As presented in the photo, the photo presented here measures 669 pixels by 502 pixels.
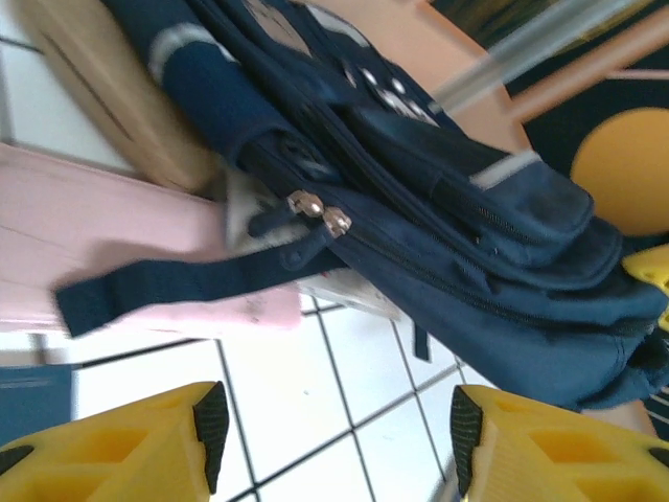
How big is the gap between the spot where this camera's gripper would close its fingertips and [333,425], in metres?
0.25

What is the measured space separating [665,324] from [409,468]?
0.755ft

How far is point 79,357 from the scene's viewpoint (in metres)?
0.22

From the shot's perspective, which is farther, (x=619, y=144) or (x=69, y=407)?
(x=619, y=144)

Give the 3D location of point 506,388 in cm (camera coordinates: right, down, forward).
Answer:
(9.5, 7.4, 22.4)

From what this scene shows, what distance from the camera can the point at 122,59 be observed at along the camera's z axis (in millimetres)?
264

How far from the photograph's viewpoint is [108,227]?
0.22m

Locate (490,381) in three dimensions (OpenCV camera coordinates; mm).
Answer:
(87, 70, 227)

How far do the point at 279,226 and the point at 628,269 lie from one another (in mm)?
240

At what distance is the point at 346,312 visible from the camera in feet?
1.24

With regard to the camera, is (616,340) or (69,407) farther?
(616,340)

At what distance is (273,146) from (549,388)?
202 mm

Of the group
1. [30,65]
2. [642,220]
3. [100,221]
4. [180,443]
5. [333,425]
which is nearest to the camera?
[180,443]

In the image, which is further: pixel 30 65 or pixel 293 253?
pixel 30 65

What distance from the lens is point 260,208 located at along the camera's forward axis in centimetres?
27.9

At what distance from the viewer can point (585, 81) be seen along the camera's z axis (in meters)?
0.62

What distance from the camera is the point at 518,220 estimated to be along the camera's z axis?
8.70 inches

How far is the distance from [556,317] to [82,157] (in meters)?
0.30

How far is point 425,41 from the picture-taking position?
0.59 m

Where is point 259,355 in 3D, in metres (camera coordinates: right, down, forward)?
(-0.052, 0.073, 0.297)

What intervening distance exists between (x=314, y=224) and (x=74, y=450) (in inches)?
6.46

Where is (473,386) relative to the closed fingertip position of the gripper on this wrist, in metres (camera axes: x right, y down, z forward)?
(0.029, -0.006, -0.006)

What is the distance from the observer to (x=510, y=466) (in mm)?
69

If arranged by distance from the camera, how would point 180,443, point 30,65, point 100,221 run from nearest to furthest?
point 180,443 < point 100,221 < point 30,65

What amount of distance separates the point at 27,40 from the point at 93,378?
21.3 cm

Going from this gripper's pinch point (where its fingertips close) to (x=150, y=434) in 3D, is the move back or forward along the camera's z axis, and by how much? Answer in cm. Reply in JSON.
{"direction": "back", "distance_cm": 2.6}

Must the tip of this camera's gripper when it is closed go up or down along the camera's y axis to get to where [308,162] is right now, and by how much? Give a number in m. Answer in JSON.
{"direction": "up", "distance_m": 0.085}
